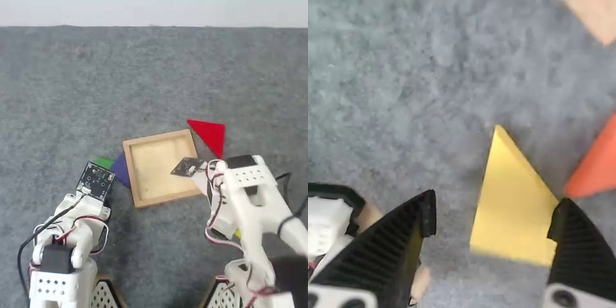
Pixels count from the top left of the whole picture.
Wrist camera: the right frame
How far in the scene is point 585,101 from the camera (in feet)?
0.343

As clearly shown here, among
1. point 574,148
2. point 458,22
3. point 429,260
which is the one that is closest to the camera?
point 458,22

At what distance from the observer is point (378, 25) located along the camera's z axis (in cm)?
9.7

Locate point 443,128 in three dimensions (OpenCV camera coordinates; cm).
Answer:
(-0.8, -1.1, 11.9)

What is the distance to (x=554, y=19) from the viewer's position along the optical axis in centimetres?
9.0

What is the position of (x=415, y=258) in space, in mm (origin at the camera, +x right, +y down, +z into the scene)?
(-17, 37, 104)

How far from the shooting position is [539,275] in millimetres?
175

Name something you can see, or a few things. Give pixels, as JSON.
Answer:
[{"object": "yellow triangle", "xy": [513, 200]}]

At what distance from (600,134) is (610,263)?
0.046 meters

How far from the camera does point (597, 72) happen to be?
0.098m

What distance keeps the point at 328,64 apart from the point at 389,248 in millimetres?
72

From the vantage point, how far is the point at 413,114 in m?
0.117

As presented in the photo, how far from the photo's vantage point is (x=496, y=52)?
9.8 centimetres

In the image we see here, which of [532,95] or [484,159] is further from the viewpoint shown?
[484,159]

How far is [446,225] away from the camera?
160mm

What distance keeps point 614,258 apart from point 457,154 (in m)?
0.067

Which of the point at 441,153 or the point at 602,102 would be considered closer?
the point at 602,102

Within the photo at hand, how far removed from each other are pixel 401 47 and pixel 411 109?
0.024m
